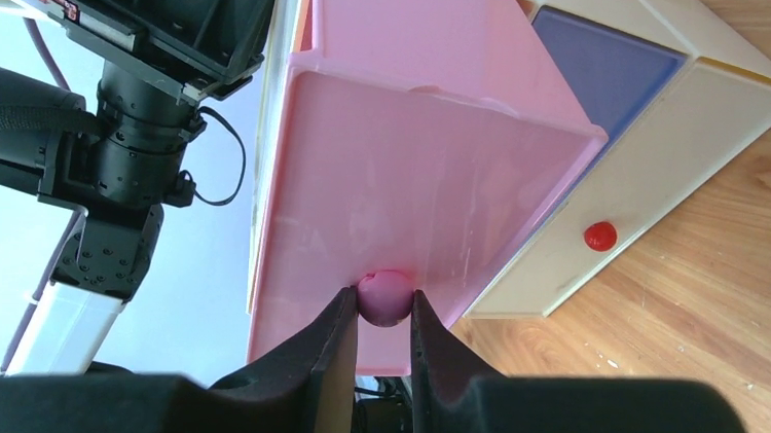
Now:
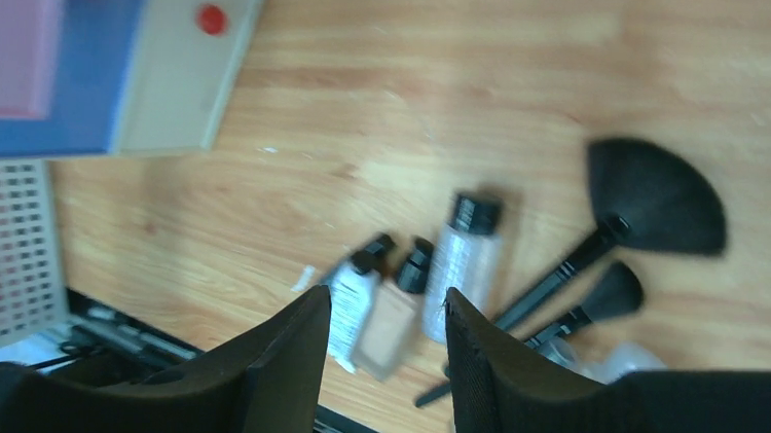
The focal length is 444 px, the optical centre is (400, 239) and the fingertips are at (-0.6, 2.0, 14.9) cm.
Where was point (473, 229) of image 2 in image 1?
out of view
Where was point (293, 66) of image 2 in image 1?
[674, 301]
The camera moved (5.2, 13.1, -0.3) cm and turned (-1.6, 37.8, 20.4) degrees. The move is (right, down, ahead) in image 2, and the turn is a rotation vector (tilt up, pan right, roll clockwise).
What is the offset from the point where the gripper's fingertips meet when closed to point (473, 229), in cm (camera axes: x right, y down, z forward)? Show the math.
In image 1: out of view, so can't triangulate
Depth ≈ 24.8 cm
Right of the camera = (x − centre x) × depth ÷ focal length = (473 − 400) × 24.8 ÷ 444 = 4.1 cm
Down from the camera = (y − centre y) × depth ÷ focal length = (229 − 239) × 24.8 ÷ 444 = -0.6 cm
From the fingertips = (right, down, depth) − fingertips = (4.1, -0.6, 24.8) − (-0.6, 2.0, 14.9) = (4.7, -2.6, 9.9) cm
Is that point where the fingertips would close? no
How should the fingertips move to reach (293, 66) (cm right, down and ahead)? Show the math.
In image 1: (674, 301)
Lens distortion: small
With the camera's turn undone = (674, 301) rotated by (1.6, -37.8, -20.4) degrees = (359, 244)
Parallax in y = 244 − 66 = 178 px
Pixels from centre = 244 − 239 = 5 px
Depth = (focal length × move down − pixels from centre × move ahead) ÷ parallax = (444 × 13.1 − 5 × (-0.3)) ÷ 178 = (5816.4 − (-1.5)) ÷ 178 = 5817.9 ÷ 178 = 32.7 cm
Right of the camera = (x − centre x) × depth ÷ focal length = (293 − 400) × 32.7 ÷ 444 = -7.9 cm
Down from the camera = (y − centre y) × depth ÷ focal length = (66 − 239) × 32.7 ÷ 444 = -12.7 cm
From the fingertips = (right, down, depth) − fingertips = (-7.9, -12.7, 32.7) − (-0.6, 2.0, 14.9) = (-7.3, -14.7, 17.8) cm
Is that point where the fingertips would close? no
